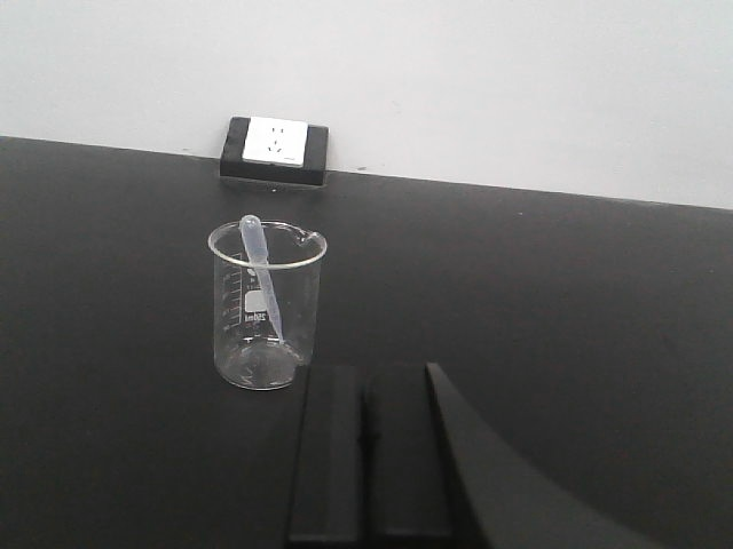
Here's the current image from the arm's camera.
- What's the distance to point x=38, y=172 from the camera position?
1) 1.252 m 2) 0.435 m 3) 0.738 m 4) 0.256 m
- 3)
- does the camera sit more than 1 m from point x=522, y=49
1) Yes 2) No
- 2)
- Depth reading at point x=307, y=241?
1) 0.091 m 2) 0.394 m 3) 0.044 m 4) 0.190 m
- 2)
